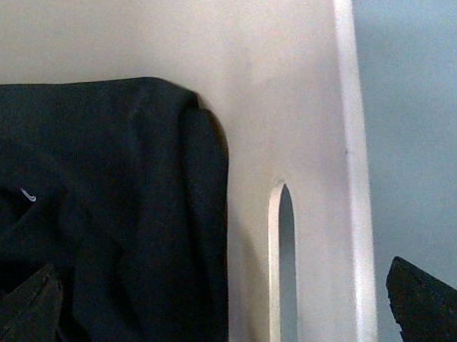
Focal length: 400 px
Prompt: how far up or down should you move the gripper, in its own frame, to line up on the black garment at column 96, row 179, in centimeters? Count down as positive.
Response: 3.3

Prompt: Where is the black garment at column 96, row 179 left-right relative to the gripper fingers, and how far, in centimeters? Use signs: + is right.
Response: -5.3

